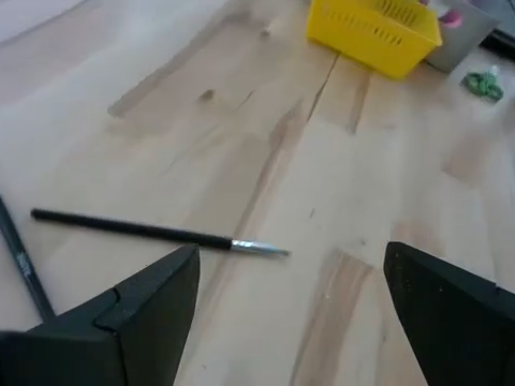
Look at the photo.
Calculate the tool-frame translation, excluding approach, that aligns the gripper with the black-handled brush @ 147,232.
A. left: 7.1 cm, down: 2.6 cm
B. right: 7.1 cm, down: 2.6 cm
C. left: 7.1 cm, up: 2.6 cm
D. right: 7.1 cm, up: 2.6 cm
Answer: A
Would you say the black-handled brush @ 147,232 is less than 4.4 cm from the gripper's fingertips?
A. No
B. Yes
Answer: A
